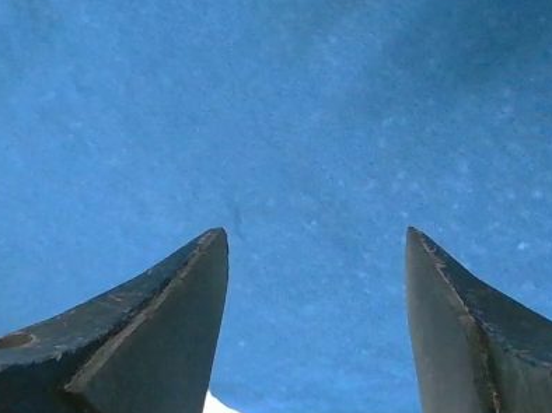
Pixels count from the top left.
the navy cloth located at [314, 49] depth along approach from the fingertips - 7 cm
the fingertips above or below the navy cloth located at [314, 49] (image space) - below
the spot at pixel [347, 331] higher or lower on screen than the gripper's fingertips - lower
